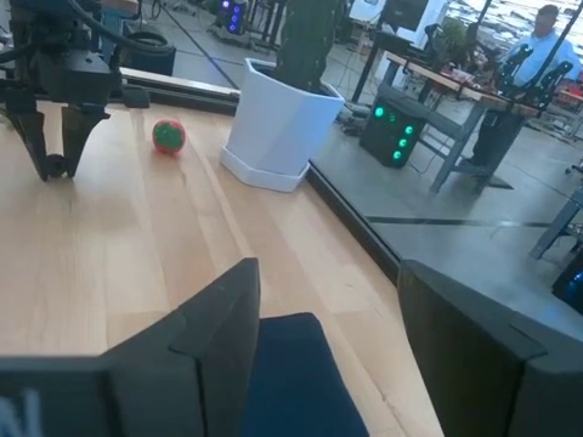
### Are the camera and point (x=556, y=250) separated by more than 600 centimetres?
Nope

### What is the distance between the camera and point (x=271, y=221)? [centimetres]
Roughly 47.3 centimetres

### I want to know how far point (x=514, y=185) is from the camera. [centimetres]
Roughly 409.5 centimetres

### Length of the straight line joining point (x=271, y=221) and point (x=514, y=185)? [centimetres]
Roughly 431.5 centimetres

